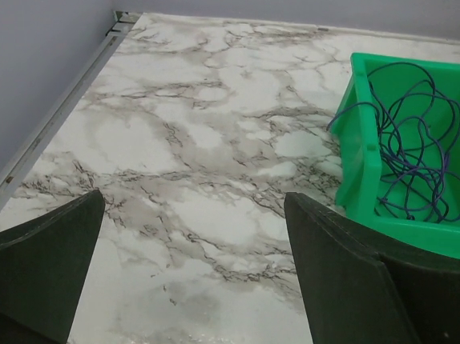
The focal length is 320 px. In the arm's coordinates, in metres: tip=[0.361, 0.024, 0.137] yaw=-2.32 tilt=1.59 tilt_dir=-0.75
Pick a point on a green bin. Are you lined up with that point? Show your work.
Green bin: pixel (355, 166)
Where the gripper would land, going straight down: (199, 290)
Offset right in the picture ~ 0.122 m
Offset up in the picture ~ 0.073 m
Picture right, in the arm's axes = (cos(yaw), sin(yaw)) = (cos(-2.32), sin(-2.32)) = (-0.681, -0.732)
Picture up, in the arm's axes = (-sin(yaw), cos(yaw)) = (0.732, -0.681)
Move = offset right * picture right + offset up * picture up = 0.122 * (-0.681, -0.732) + 0.073 * (0.732, -0.681) = (-0.030, -0.139) m
Goal = tip + move = (0.361, 0.024) + (-0.030, -0.139) = (0.331, -0.115) m
Distance to move = sqrt((-0.030)**2 + (-0.139)**2) = 0.142 m
Lined up (within 0.02 m)? 0.142 >= 0.02, so no
